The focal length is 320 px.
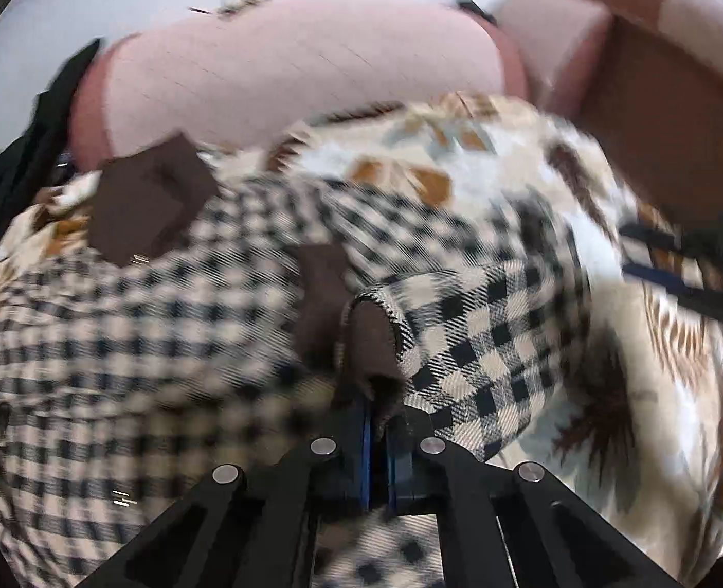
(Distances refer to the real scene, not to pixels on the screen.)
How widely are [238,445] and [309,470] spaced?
10.6 cm

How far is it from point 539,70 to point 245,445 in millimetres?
750

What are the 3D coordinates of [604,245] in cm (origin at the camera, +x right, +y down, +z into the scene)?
(27.5, -5.8, 28.1)

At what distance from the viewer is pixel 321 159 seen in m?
0.344

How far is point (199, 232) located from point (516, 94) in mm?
570

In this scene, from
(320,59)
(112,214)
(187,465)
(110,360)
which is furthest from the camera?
(320,59)

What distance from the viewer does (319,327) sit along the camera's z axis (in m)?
0.180

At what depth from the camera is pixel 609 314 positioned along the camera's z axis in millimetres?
226

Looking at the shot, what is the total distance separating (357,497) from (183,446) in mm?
136

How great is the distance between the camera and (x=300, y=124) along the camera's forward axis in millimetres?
390

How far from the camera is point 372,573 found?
11.2cm

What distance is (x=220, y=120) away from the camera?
1.148ft

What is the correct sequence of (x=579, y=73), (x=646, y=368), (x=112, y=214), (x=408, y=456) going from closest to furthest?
(x=408, y=456) → (x=646, y=368) → (x=112, y=214) → (x=579, y=73)

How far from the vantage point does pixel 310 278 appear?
212 millimetres

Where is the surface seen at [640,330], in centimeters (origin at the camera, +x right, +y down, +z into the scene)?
(26.8, 3.3, 21.5)

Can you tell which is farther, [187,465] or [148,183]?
[148,183]

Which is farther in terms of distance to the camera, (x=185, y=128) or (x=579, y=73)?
(x=579, y=73)

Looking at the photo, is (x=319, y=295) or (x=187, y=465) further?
(x=319, y=295)

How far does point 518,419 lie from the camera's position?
16.4 centimetres

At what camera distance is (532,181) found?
0.348 metres

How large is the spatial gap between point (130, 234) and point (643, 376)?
47.3 centimetres

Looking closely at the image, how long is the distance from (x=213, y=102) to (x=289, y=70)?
109 millimetres

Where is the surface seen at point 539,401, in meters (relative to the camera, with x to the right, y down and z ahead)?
(0.116, 0.070, 0.175)
